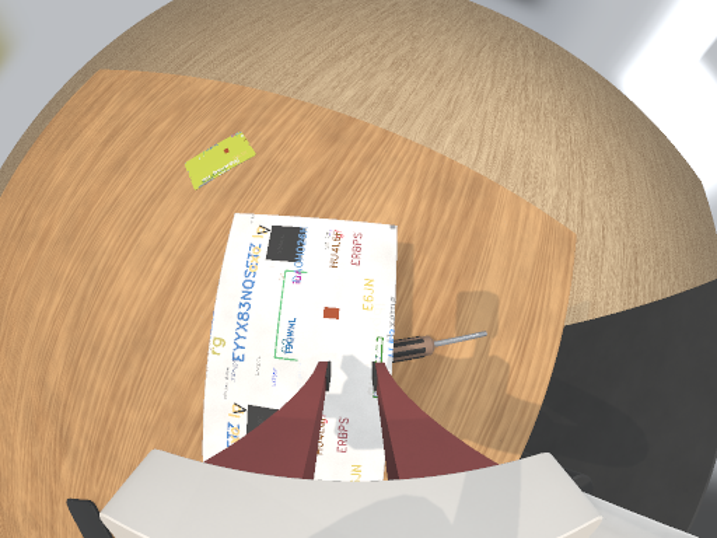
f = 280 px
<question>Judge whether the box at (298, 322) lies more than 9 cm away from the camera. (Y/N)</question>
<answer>Y</answer>
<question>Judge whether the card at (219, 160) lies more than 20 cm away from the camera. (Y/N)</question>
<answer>Y</answer>
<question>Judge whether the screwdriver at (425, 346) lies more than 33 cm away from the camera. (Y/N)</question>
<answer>N</answer>
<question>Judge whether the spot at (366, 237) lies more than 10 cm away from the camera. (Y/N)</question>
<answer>Y</answer>
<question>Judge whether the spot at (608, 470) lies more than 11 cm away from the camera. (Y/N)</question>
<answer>Y</answer>
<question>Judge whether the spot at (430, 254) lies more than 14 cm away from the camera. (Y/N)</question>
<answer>Y</answer>
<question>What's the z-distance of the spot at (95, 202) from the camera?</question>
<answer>I'd estimate 27.8 cm.</answer>
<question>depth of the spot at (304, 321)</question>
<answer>Roughly 19.3 cm.</answer>
